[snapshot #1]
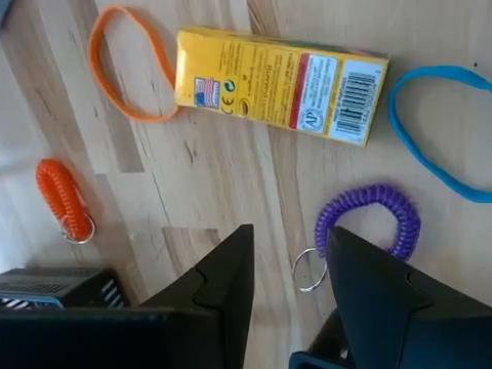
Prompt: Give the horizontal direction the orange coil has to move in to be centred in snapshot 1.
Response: right

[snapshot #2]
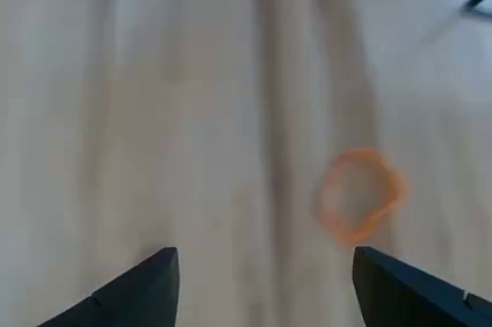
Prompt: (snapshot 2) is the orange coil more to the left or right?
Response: right

